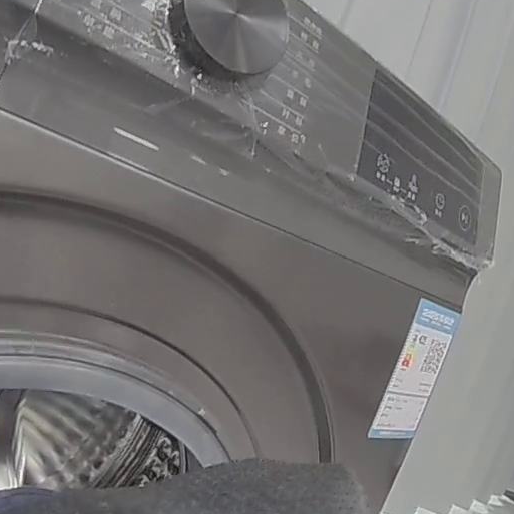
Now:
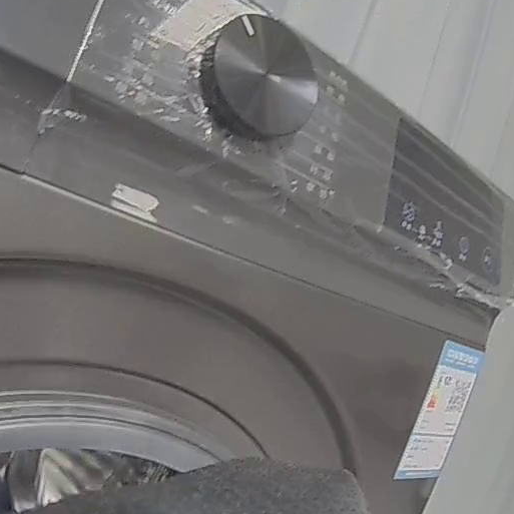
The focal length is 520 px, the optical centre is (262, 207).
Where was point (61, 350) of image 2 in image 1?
[28, 287]
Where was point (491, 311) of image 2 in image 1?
[468, 271]
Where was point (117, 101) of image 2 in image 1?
[85, 35]
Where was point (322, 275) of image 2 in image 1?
[294, 221]
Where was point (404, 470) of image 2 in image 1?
[377, 429]
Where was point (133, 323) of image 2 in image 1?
[102, 262]
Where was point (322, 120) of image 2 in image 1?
[294, 65]
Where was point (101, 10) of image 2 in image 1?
out of view
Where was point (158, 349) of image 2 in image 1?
[127, 290]
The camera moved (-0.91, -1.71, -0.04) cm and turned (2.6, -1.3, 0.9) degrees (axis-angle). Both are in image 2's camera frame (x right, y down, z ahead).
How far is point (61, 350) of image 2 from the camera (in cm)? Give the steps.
In image 1: (28, 287)
Lens distortion: too large to triangulate
Depth by eye ≈ 22.9 cm
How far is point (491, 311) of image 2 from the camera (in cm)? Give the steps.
In image 1: (468, 271)
Lens distortion: too large to triangulate
Depth by eye ≈ 40.2 cm
